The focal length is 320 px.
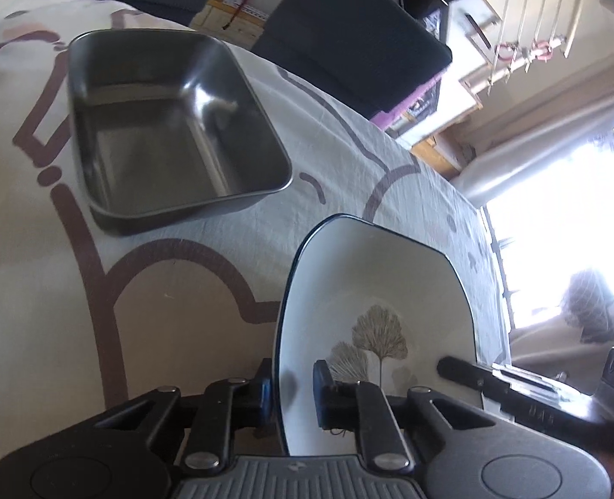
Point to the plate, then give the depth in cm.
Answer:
[379,306], 19.8 cm

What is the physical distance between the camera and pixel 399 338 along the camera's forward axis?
20.3 cm

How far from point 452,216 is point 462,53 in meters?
1.720

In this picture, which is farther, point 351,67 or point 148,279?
point 351,67

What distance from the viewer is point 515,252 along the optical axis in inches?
87.43

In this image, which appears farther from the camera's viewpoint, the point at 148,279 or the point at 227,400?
the point at 148,279

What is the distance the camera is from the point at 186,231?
0.176 metres

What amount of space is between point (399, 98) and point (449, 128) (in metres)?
2.091

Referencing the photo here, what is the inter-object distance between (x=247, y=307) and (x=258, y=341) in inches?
0.81

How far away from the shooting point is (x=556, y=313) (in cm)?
162.1

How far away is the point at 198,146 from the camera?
20.4 centimetres

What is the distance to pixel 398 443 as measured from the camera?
0.198 ft

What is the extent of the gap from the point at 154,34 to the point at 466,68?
2.029 metres

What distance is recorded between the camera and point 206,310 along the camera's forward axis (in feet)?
0.544

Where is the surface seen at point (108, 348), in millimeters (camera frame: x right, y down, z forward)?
(-95, 44, 127)

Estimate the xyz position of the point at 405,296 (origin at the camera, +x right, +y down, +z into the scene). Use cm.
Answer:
(6.6, 3.0, 20.5)

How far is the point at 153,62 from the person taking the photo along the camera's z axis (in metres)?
0.176

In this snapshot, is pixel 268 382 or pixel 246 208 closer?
pixel 268 382
